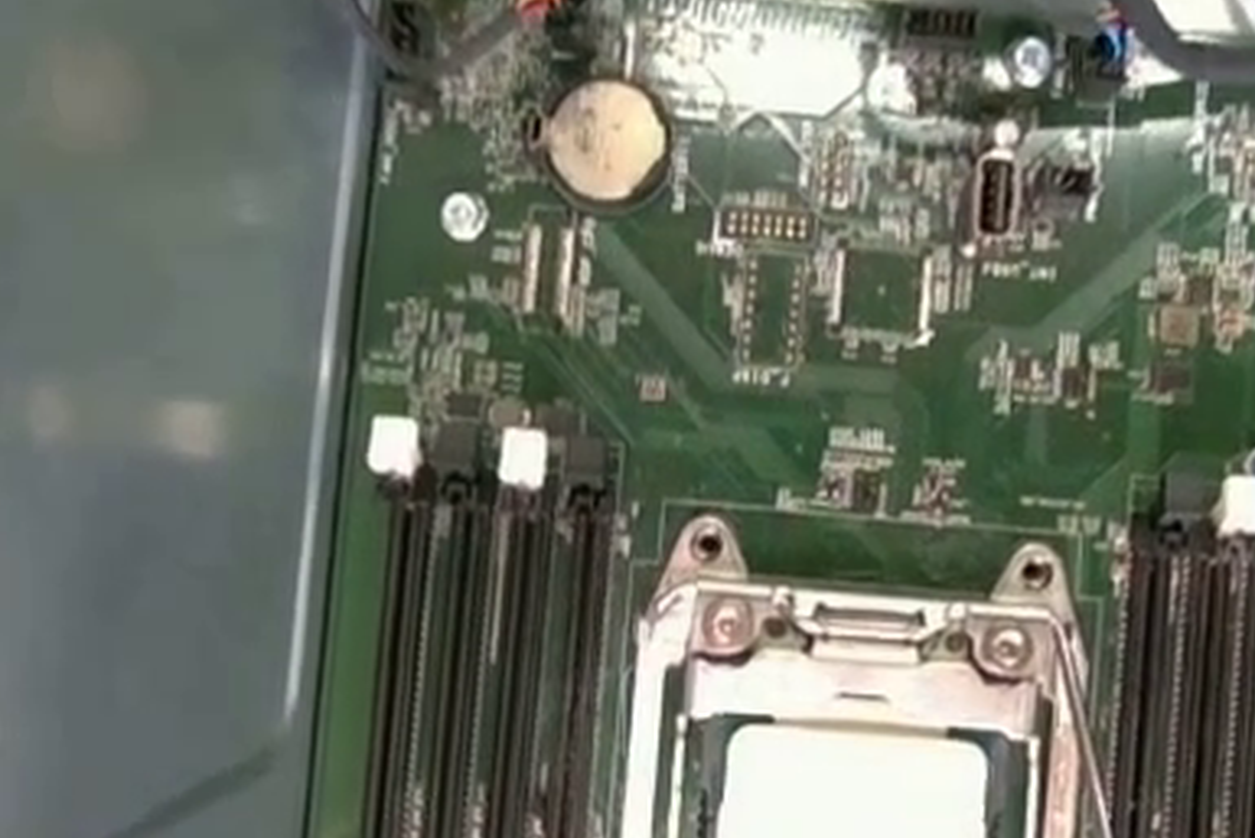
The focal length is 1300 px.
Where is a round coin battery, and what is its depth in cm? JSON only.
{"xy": [614, 132], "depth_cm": 21.7}
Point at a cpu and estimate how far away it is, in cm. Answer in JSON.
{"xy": [849, 829], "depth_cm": 20.9}
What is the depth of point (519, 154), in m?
0.222
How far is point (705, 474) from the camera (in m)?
0.220
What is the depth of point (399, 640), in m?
0.214
